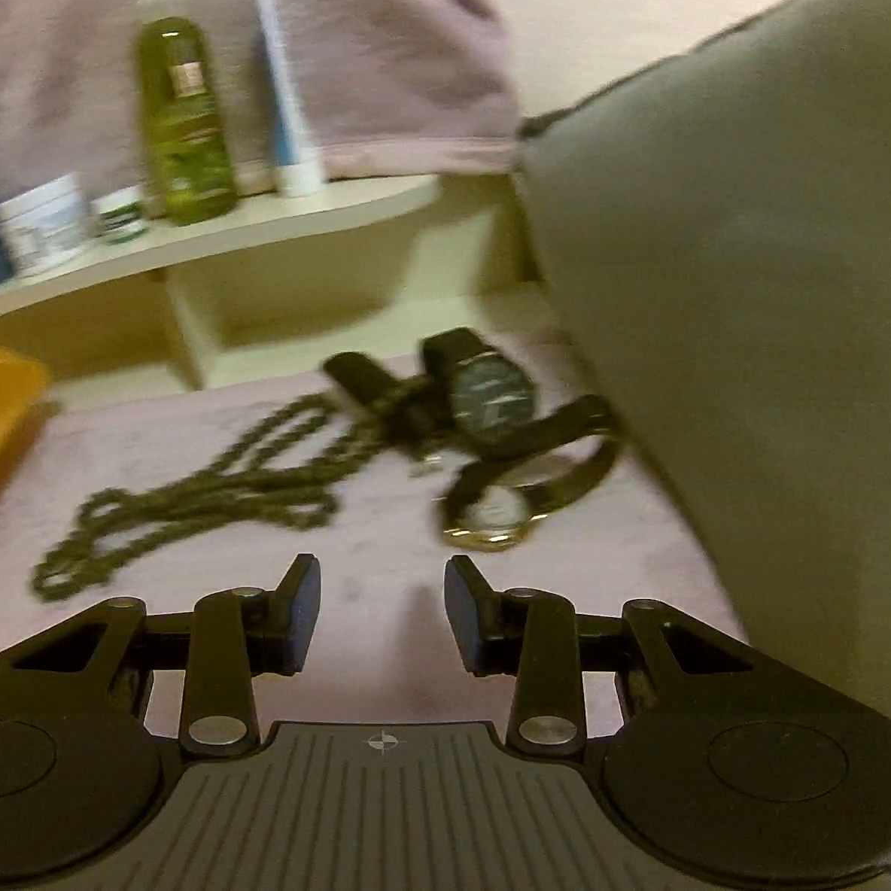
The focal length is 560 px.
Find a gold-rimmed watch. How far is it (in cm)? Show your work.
Pixel: (485, 515)
Edges: (445, 536), (614, 413)
Size in the image = √((614 - 445)² + (536 - 413)²) = 209 px
Physical size ≈ 7.9 cm
Depth = focal length × physical size / size in the image = 560 × 7.9 / 209 = 21.2 cm
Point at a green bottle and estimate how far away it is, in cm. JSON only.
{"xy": [193, 175], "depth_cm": 29.9}
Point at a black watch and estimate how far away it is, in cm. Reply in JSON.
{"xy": [489, 396], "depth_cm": 24.6}
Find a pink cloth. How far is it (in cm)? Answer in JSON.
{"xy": [393, 26], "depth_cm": 28.1}
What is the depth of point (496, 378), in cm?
24.8
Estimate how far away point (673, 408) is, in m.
0.198
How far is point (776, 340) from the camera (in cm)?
14.5
